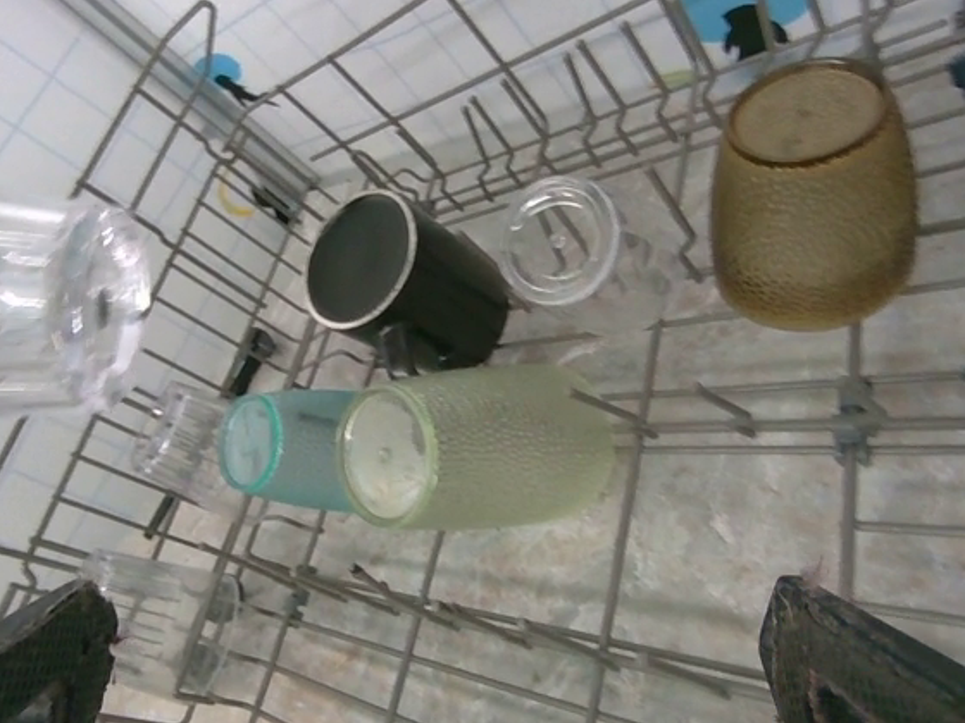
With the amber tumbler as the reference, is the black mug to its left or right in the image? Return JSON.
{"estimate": "left"}
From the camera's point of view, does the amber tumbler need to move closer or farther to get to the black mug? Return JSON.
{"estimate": "farther"}
